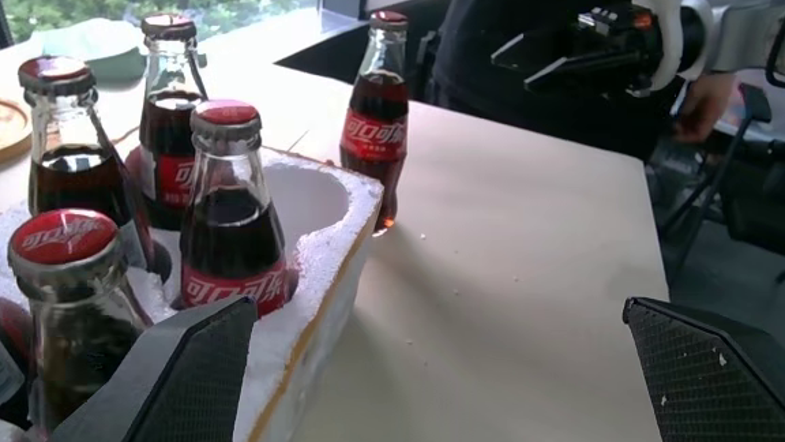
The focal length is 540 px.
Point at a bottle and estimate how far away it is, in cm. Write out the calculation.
Pixel: (375, 124)
Edges: (347, 119), (407, 124)
Size in pixels = √((407 - 347)² + (124 - 119)²) = 60 px
Actual size ≈ 4.5 cm
Distance from the camera = focal length × actual size / size in pixels = 540 × 4.5 / 60 = 40.5 cm
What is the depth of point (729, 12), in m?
0.383
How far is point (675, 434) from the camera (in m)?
0.085
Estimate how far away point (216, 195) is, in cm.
22.5
